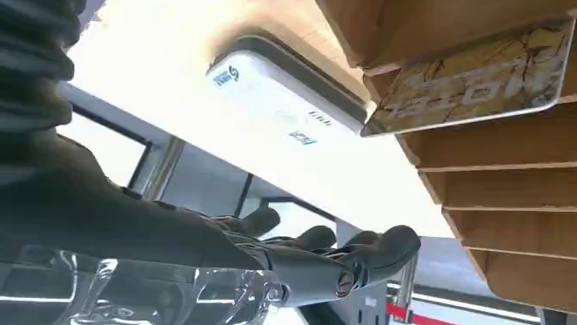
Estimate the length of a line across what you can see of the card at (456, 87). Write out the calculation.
Actual size ≈ 5.3 cm
Edges: (377, 107), (568, 60)
Size in pixels = √((568 - 377)² + (107 - 60)²) = 197 px
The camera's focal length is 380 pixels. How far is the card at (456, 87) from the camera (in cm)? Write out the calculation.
Distance = focal length × actual size / size in pixels = 380 × 5.3 / 197 = 10.2 cm
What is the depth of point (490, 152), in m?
0.146
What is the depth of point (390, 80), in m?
0.152
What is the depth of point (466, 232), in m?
0.187
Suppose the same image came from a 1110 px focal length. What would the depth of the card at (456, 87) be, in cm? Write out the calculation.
Distance = focal length × actual size / size in pixels = 1110 × 5.3 / 197 = 29.9 cm
